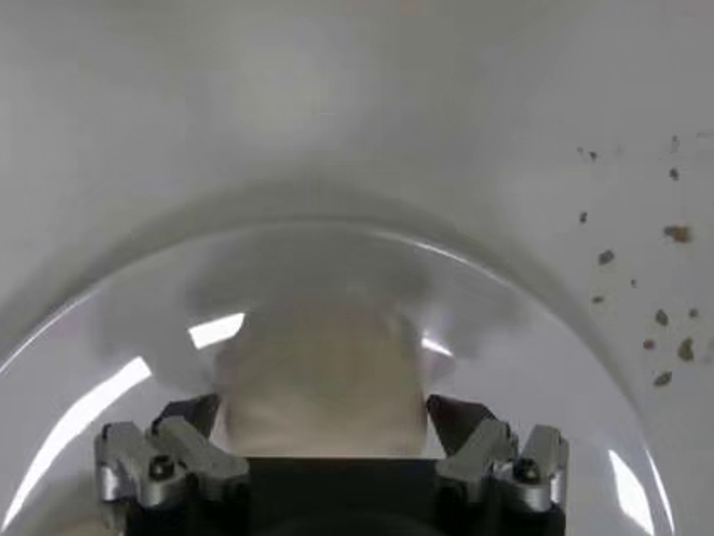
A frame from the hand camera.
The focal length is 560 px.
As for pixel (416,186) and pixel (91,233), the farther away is pixel (416,186).
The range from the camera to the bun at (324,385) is 227 millimeters.
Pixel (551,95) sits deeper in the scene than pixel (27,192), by 67 millimeters.
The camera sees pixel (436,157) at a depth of 261 millimeters.
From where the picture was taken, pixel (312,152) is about 246 millimeters away.
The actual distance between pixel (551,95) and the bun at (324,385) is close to 178 millimeters.
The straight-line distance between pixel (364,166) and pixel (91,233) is 121 millimeters.
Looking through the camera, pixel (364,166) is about 251 millimeters away.
